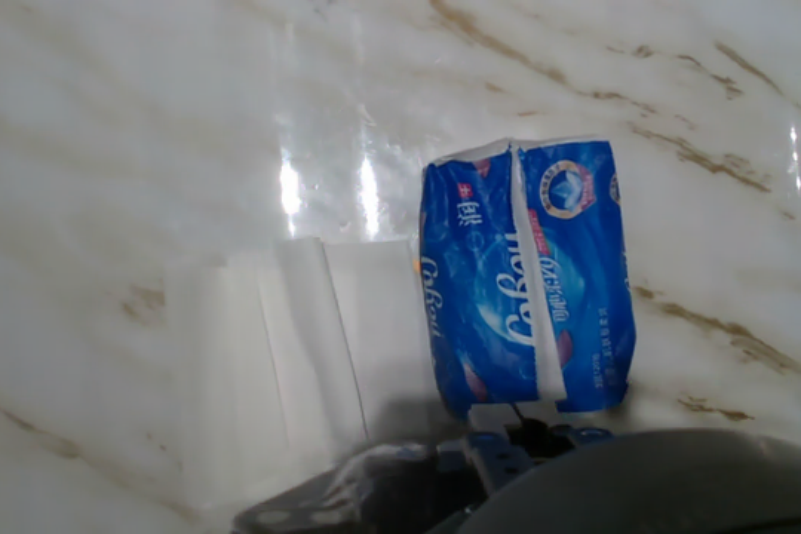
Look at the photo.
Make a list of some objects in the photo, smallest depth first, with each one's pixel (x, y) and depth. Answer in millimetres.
- blue tissue pack: [525, 282], 346 mm
- white tissue paper: [300, 356], 383 mm

